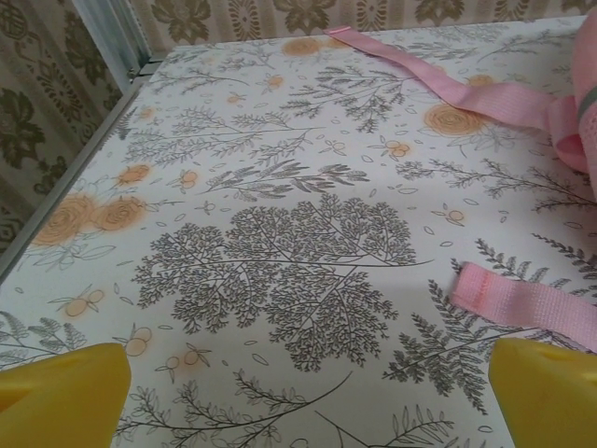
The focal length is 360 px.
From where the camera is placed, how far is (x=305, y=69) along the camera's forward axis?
334mm

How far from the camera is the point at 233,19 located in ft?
1.34

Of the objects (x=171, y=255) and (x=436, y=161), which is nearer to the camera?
(x=171, y=255)

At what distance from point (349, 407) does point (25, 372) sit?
0.381ft

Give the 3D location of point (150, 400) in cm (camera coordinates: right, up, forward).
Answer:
(-6.7, -7.9, 16.1)

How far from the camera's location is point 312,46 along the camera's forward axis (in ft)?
1.19

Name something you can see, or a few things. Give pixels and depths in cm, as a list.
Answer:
- long pink strap (438, 84): 29.0 cm

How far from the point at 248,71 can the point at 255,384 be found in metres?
0.29

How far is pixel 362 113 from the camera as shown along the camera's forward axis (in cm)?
28.0

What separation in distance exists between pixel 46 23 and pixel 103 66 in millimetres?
76

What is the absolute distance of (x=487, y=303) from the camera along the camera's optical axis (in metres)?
0.17

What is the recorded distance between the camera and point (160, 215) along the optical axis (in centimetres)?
23.5

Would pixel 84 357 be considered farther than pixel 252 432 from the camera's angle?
No

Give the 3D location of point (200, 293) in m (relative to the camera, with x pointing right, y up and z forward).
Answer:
(-0.054, -0.037, 0.193)

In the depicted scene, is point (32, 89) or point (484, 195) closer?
point (484, 195)

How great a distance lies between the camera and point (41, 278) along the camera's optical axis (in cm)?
21.4

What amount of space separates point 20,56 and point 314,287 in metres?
0.33

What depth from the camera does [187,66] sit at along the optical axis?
14.50 inches
